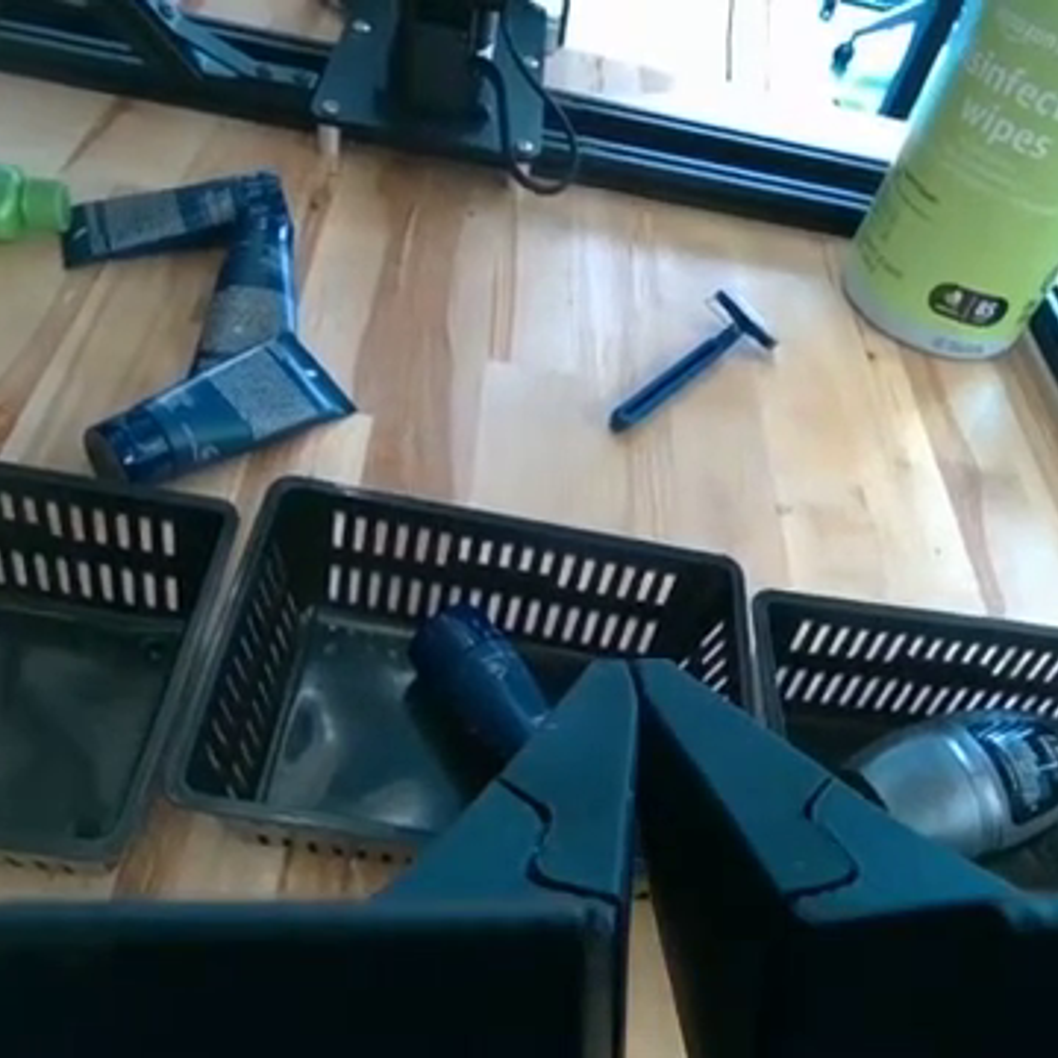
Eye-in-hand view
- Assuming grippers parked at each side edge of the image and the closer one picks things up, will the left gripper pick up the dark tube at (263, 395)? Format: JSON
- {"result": "yes"}
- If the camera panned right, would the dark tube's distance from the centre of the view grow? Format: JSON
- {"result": "yes"}
